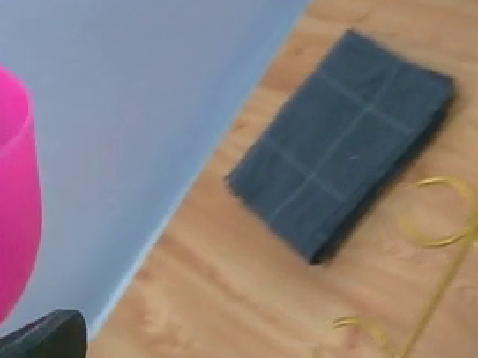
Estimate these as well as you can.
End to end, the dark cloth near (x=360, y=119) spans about 23.4 cm.
